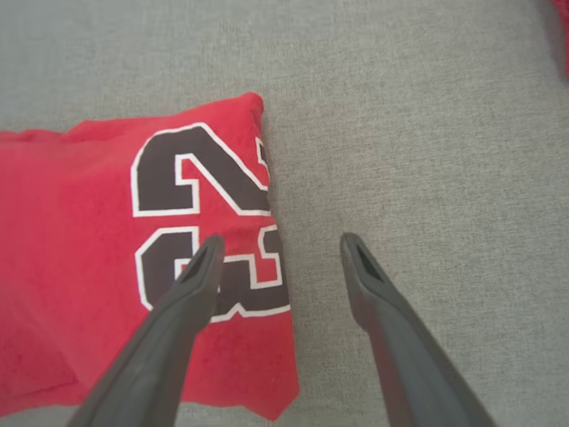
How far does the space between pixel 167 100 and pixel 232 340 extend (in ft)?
0.497

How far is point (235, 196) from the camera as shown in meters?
0.141

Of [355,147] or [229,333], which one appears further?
[355,147]

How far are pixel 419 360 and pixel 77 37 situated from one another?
0.289m

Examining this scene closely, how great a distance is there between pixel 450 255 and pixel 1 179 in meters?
0.240

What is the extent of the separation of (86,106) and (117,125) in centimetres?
4.1

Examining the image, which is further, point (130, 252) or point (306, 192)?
point (306, 192)

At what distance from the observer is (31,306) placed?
14.5cm

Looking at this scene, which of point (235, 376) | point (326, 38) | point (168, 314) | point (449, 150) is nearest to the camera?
point (168, 314)

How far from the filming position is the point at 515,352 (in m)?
0.135

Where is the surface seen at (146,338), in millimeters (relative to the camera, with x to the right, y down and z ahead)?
(-32, 29, 66)

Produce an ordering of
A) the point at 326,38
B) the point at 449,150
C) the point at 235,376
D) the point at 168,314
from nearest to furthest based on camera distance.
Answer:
the point at 168,314, the point at 235,376, the point at 449,150, the point at 326,38

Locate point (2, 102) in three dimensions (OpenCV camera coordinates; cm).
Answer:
(-20.2, -7.9, 21.1)

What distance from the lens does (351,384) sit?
0.456 feet

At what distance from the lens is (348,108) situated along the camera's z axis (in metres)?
0.174

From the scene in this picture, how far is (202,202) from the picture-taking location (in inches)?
5.46

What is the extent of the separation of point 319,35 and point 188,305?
185 mm

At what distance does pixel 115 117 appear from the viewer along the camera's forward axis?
0.633 ft

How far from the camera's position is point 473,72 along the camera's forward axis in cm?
17.1

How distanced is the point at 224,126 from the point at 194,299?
0.316ft

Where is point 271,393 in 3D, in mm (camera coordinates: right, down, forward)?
(-6, 86, 134)

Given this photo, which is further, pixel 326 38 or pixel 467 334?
pixel 326 38

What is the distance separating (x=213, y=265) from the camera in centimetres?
9.4
